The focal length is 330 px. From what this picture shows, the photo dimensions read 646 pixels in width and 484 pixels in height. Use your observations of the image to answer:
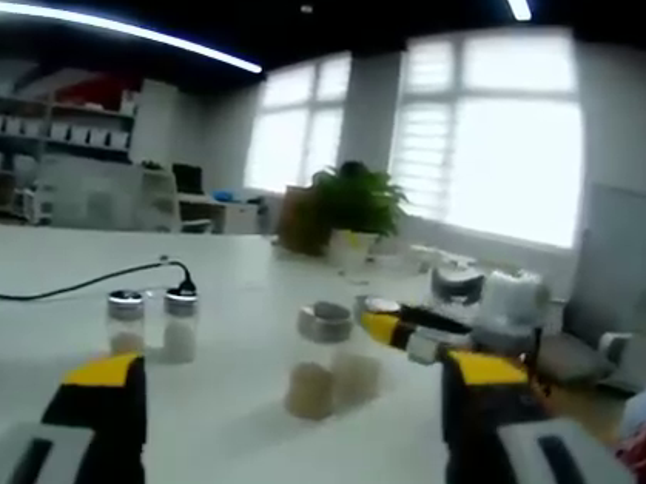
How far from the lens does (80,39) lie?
10.185 feet

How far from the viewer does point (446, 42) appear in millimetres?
2395

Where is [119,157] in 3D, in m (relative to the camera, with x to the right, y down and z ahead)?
(-3.097, -1.250, 4.085)

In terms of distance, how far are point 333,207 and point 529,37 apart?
242.1 centimetres

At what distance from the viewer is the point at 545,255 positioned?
1.958 meters

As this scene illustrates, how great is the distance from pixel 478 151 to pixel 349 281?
1989mm

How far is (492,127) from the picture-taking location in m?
2.213

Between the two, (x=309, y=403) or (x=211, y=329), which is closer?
(x=309, y=403)

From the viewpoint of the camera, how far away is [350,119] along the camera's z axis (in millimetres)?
3182

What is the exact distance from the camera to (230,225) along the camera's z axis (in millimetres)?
3245

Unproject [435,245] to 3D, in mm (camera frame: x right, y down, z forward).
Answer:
(937, 41, 2566)

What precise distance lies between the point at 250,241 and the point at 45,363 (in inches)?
44.40

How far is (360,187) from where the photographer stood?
1.092 meters

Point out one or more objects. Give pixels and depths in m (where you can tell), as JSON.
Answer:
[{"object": "seasoning bottle", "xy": [358, 370], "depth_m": 0.370}, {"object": "cable", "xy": [33, 298]}, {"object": "plant", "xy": [350, 204], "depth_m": 1.095}]

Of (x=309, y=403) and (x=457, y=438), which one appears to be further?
(x=309, y=403)

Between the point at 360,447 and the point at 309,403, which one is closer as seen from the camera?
the point at 360,447

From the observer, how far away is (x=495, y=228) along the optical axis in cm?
224.3

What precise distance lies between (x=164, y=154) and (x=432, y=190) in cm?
417.6
